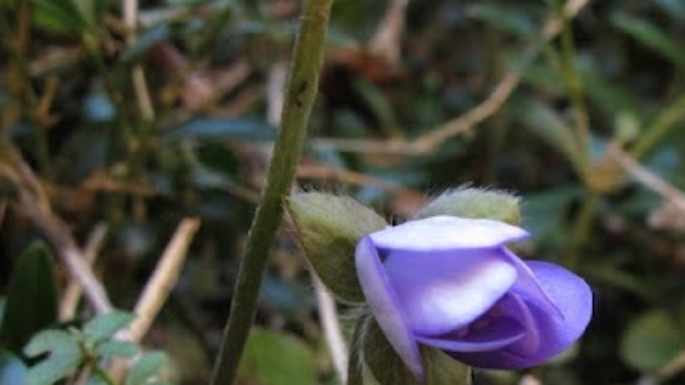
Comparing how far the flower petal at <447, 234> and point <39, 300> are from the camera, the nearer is the flower petal at <447, 234>.
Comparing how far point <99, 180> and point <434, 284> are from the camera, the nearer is point <434, 284>.
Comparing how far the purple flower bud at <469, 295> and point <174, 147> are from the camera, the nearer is the purple flower bud at <469, 295>.
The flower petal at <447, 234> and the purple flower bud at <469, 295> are 0.5 cm apart.
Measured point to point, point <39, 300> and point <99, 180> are 2.7 cm apart.
